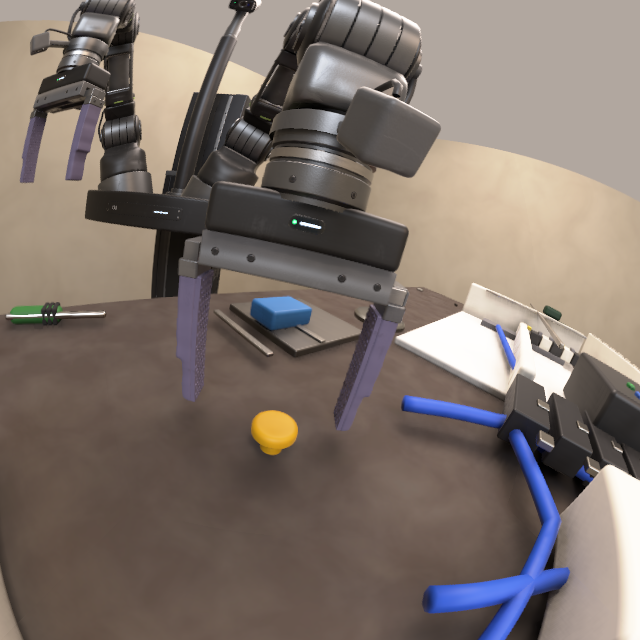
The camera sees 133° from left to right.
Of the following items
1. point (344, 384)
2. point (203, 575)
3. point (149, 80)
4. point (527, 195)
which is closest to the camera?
point (203, 575)

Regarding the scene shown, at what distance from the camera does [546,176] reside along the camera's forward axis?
1.346 m

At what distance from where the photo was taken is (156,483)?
0.132 m

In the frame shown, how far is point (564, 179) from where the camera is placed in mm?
1254

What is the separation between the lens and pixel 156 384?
219mm

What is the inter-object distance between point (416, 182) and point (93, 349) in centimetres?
243.7

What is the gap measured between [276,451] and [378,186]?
2.562 m

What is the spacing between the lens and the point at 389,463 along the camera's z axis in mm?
204

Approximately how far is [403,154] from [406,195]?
2.413 m

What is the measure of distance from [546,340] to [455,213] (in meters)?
1.622

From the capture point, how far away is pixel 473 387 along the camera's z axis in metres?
0.371

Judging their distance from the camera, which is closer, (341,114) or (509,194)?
(341,114)

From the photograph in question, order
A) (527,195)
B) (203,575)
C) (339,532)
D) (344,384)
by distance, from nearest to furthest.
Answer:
(203,575) < (339,532) < (344,384) < (527,195)

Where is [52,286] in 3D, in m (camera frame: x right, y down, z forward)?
(-1.541, -0.193, 1.052)

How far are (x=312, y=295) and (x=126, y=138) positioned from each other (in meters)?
0.656

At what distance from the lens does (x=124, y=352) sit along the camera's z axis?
243 millimetres

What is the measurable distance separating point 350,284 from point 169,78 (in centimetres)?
188.2

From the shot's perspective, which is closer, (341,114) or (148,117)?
(341,114)

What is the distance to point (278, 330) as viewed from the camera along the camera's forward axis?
14.62 inches

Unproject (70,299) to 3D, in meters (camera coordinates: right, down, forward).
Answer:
(-1.486, -0.122, 1.170)

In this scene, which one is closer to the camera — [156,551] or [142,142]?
[156,551]

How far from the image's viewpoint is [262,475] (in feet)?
0.548

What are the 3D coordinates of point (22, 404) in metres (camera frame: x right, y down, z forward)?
(-0.245, 0.070, 0.124)
